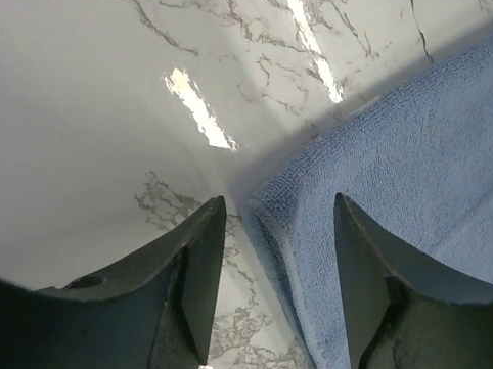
1. What's the remaining forward stroke to the blue towel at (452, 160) in mm? Just the number.
62
2. Estimate how far the blue towel sits to the left or right of the gripper tips. In mm, please. Just the number. Use signs: + is left.
-100
